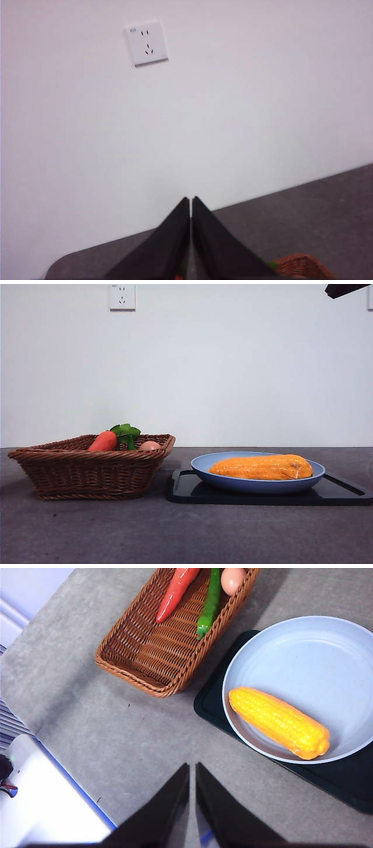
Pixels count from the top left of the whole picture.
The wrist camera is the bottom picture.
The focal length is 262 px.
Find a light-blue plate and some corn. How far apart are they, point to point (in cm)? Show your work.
Light-blue plate: pixel (327, 655), depth: about 34.4 cm
Corn: pixel (279, 721), depth: about 29.4 cm
Gap across the image: about 11.5 cm
Depth gap = 34.4 - 29.4 = 5.0 cm
Straight-line distance = sqrt(gap across the image^2 + depth gap^2) = sqrt(11.5^2 + 5.0^2) = 12.5 cm
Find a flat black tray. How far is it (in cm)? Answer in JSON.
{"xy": [349, 783], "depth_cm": 28.0}
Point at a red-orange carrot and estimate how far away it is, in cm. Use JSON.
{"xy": [175, 594], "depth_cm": 46.9}
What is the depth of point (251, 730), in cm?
33.6
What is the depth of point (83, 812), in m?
0.400
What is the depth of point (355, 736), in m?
0.288
